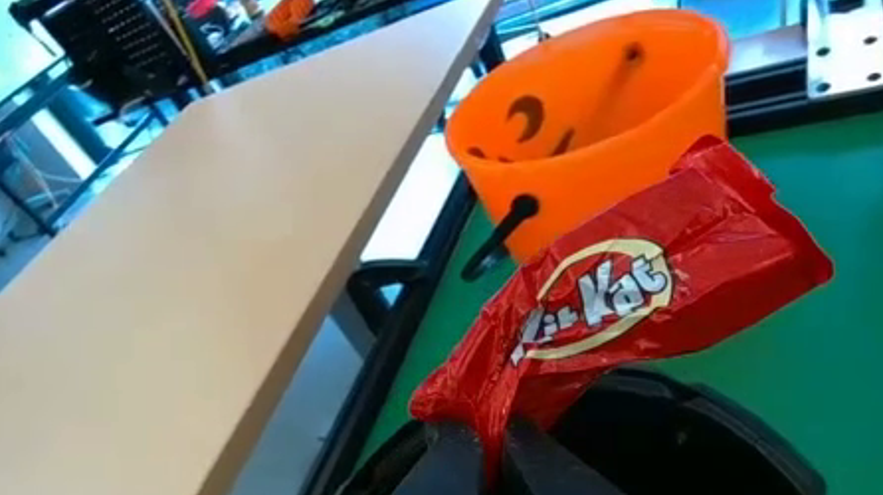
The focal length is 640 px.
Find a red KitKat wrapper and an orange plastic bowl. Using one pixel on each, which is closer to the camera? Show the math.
Red KitKat wrapper: pixel (676, 268), depth ~ 9.8 cm
Orange plastic bowl: pixel (575, 127), depth ~ 49.1 cm
Depths: 9.8 < 49.1
Closer: red KitKat wrapper
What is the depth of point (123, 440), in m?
0.552
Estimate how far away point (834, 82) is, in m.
0.468
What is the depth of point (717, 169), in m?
0.103
